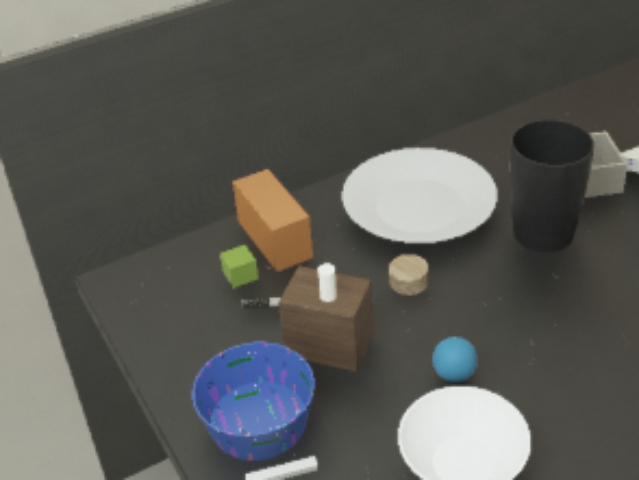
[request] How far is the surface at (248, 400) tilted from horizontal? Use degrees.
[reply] 0 deg
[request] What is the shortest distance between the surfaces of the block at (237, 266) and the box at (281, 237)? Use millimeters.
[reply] 22 mm
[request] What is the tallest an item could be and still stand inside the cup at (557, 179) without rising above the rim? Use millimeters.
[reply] 118 mm
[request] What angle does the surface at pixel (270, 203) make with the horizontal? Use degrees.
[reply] 1 deg
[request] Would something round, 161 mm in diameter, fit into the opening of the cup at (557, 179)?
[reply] no
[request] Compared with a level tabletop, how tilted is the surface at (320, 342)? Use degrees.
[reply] 90 deg
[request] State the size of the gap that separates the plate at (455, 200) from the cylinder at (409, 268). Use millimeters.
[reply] 19 mm
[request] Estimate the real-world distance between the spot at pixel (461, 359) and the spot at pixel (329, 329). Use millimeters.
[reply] 129 mm
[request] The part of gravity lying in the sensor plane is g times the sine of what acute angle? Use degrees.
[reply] 50 deg
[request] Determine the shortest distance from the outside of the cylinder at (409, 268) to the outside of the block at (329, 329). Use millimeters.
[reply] 64 mm
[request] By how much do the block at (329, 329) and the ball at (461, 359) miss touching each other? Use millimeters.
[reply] 71 mm
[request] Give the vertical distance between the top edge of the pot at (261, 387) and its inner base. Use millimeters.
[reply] 44 mm
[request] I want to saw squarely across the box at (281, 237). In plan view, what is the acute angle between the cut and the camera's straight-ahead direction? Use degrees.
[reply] 62 deg
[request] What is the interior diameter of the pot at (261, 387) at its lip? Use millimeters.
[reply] 109 mm
